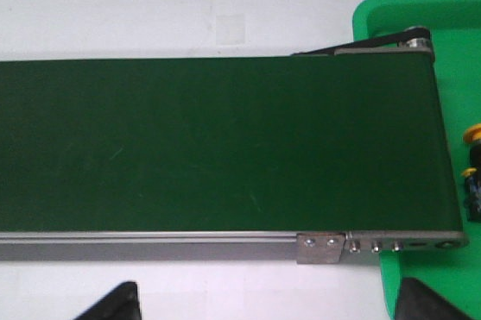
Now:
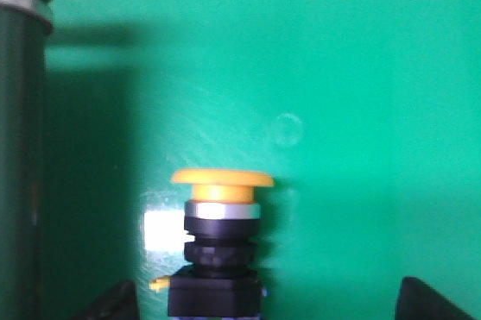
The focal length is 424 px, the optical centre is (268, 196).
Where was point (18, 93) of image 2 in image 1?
[429, 81]
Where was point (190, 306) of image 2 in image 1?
out of view
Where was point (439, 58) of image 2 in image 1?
out of view
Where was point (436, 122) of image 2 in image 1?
out of view
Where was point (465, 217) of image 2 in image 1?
out of view
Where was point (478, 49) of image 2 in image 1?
out of view
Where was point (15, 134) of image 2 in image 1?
[431, 93]
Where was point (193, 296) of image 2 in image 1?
out of view
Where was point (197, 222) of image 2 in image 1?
out of view
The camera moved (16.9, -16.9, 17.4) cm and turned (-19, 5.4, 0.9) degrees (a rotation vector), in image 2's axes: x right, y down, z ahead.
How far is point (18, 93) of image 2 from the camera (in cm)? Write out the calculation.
Match in image 1: (429, 81)
Lens distortion: small
With the camera's turn undone = (429, 81) rotated by (19, -5.4, -0.9) degrees = (403, -87)
Parallax in x = 403 - 18 = 385 px
Pixels from centre = 403 - 268 = 135 px
Depth = (focal length * move right - pixels from centre * move ahead) / parallax = (424 * 16.9 - 135 * 17.4) / 385 = (7165.6 - 2349) / 385 = 4816.6 / 385 = 12.5 cm
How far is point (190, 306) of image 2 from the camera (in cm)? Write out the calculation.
Match in image 1: out of view, so can't triangulate
Depth by eye ~ 15.6 cm
